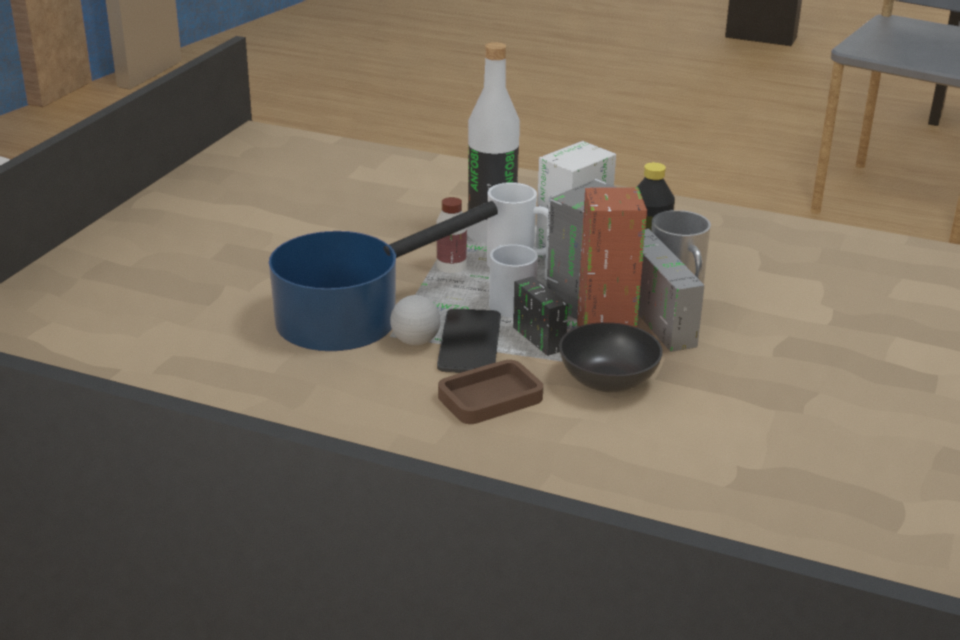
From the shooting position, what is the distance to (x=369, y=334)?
1740 mm

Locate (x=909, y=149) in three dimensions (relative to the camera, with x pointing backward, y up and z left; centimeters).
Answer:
(-403.5, 52.5, -132.2)

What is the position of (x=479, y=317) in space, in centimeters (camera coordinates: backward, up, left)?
(-179.9, 0.3, 0.1)

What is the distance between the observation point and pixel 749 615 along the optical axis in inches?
41.40

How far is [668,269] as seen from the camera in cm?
174.1

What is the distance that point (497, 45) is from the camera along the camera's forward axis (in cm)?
189.2

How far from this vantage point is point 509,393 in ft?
5.401

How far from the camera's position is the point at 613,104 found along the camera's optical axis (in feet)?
14.213

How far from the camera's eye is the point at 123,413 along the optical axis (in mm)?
1222

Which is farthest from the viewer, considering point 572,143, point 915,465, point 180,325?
point 572,143

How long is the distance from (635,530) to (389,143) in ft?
10.082

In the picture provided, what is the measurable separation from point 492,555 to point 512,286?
2.328 ft

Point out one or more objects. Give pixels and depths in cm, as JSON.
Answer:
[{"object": "tray", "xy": [490, 391], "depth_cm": 165.0}, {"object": "bottle", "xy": [452, 243], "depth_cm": 190.3}]

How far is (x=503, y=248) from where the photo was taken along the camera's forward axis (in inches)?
71.99

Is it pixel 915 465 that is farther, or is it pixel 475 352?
pixel 475 352

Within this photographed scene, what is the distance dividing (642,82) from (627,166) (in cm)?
73.4

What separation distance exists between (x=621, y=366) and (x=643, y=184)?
31.9cm

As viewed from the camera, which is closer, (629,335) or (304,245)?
(629,335)
